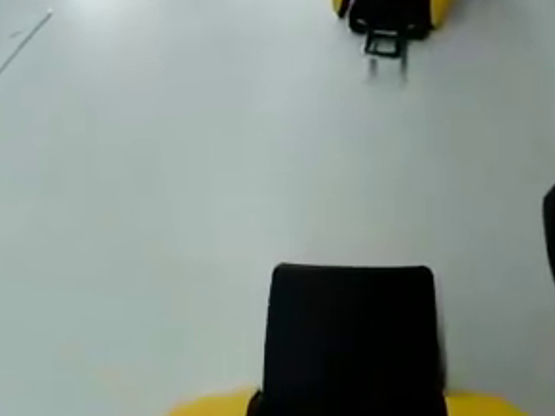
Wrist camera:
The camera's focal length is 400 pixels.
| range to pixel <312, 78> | 8 inches |
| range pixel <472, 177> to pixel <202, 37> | 8 inches |
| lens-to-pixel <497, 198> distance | 6 inches |
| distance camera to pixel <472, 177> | 7 inches |
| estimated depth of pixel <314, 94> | 8 inches |
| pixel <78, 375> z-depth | 6 inches |
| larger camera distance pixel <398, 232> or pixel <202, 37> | pixel <202, 37> |
